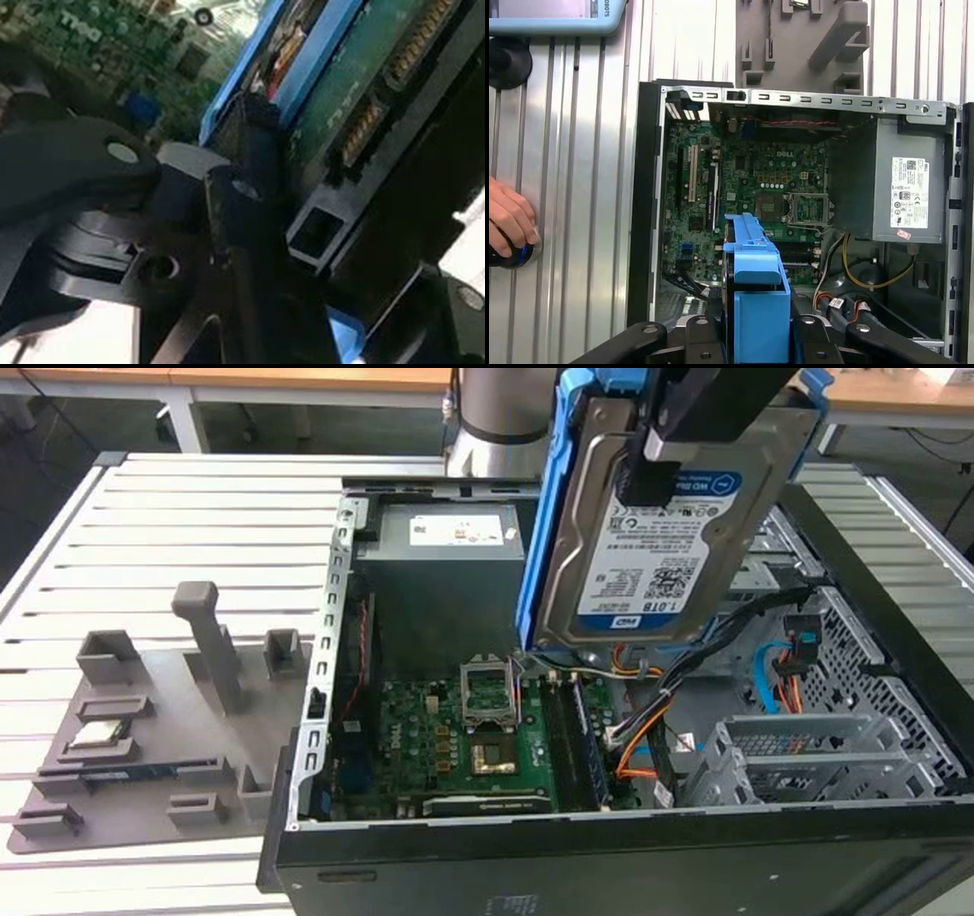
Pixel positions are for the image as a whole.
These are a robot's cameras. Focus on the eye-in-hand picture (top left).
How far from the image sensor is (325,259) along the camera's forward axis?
0.13 meters

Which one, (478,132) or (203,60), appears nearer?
(478,132)

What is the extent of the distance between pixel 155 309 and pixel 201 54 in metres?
0.37

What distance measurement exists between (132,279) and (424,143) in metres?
0.05

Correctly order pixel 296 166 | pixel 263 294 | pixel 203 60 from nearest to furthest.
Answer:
pixel 263 294, pixel 296 166, pixel 203 60

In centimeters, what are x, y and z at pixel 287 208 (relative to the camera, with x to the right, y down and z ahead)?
(0.8, 0.5, 13.0)

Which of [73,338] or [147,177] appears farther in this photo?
[73,338]

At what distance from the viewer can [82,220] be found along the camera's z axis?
107 mm

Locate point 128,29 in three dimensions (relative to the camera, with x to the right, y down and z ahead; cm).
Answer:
(-6.8, -9.3, 45.6)

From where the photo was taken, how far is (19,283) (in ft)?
0.34

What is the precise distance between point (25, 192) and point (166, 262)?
0.086ft

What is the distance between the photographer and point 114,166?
0.357 ft

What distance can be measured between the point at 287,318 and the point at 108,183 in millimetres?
35

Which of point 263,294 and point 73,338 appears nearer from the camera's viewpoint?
point 263,294

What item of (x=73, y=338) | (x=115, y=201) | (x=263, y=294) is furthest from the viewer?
(x=73, y=338)

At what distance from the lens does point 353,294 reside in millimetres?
130

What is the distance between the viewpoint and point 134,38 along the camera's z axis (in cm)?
46.2

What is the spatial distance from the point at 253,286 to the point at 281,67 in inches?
3.70

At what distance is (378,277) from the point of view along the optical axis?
0.13 metres

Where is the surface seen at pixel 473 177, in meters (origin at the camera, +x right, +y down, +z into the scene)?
(0.039, -0.001, 0.122)

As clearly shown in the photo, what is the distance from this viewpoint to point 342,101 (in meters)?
0.13

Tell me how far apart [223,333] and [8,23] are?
1.372 feet

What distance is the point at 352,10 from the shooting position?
0.15 metres
